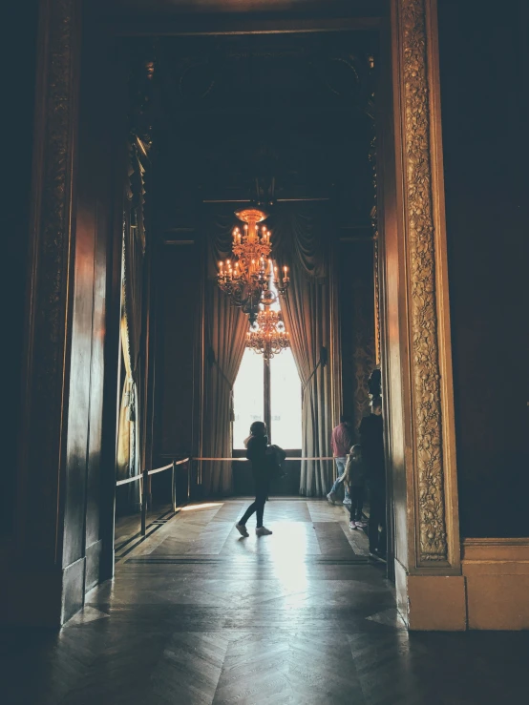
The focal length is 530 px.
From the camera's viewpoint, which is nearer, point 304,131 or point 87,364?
point 87,364

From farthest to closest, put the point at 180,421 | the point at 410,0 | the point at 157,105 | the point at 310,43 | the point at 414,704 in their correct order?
1. the point at 180,421
2. the point at 157,105
3. the point at 310,43
4. the point at 410,0
5. the point at 414,704

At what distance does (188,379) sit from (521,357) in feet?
21.6

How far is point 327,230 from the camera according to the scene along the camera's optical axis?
30.5 feet

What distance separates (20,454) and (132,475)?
4275 millimetres

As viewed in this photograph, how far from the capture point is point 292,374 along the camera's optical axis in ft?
32.1

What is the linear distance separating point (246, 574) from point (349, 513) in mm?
3479

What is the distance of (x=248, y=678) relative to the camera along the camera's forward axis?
7.89 ft

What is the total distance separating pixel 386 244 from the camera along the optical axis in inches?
152

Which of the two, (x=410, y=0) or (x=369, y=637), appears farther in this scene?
(x=410, y=0)

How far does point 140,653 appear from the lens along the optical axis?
2.70 meters

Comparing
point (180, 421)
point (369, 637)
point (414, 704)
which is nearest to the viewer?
point (414, 704)

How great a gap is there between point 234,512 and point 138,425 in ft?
6.07

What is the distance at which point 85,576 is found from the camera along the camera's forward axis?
3.52 metres

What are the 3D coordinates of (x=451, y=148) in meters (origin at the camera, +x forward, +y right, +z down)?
(3.40, 1.20, -1.32)

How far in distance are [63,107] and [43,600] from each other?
3.12m

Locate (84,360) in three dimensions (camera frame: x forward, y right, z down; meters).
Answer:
(3.60, -1.23, 0.05)

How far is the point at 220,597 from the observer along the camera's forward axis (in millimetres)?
3641

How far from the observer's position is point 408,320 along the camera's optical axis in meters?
3.27

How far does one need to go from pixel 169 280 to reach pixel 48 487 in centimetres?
652

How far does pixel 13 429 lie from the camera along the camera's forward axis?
3344 mm

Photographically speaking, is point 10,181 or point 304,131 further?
point 304,131

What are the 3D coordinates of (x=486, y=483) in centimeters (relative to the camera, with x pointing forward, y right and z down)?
(316, 133, 78)
